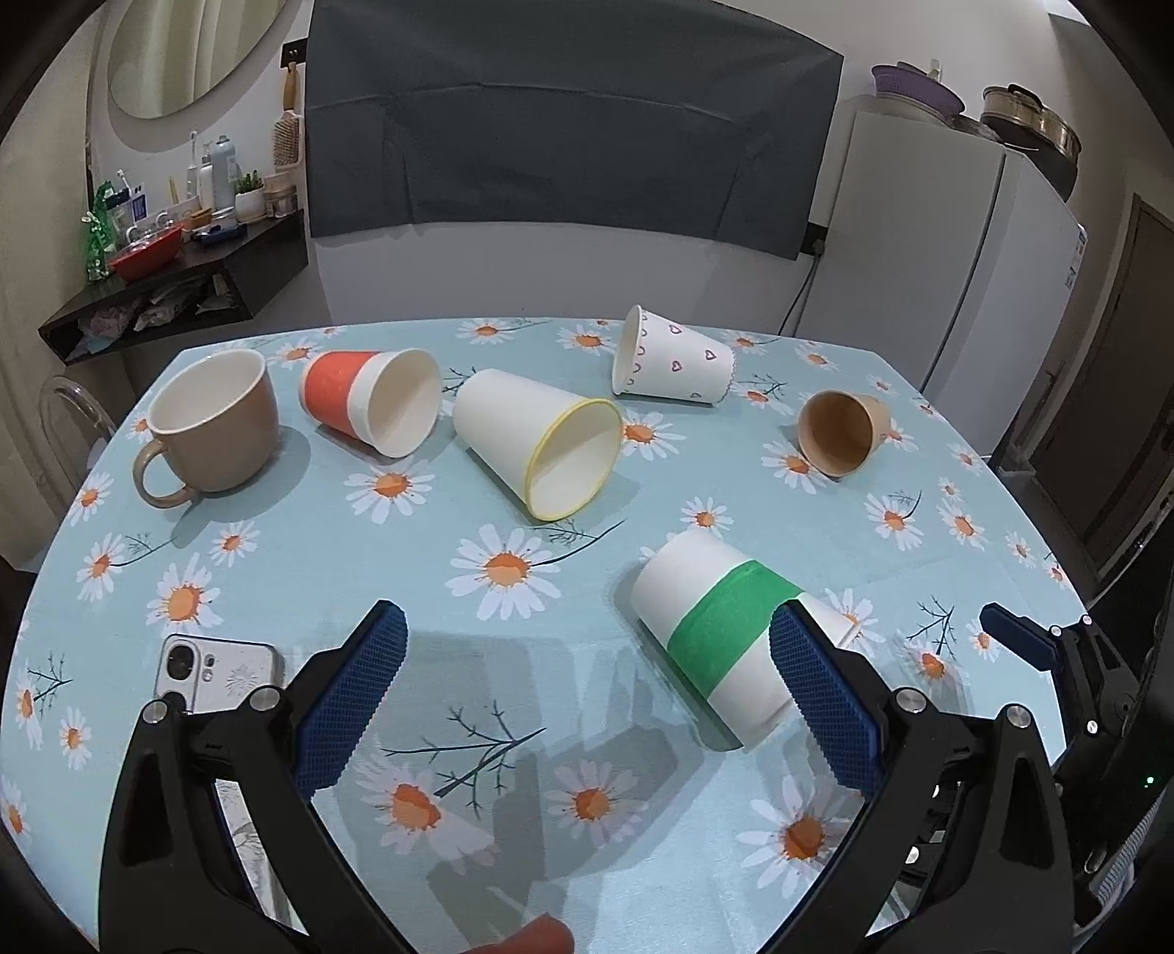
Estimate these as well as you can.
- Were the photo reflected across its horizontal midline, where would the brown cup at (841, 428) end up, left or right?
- right
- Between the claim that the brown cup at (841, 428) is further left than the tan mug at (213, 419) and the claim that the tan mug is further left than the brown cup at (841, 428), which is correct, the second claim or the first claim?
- the second claim
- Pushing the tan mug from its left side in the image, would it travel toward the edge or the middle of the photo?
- the middle
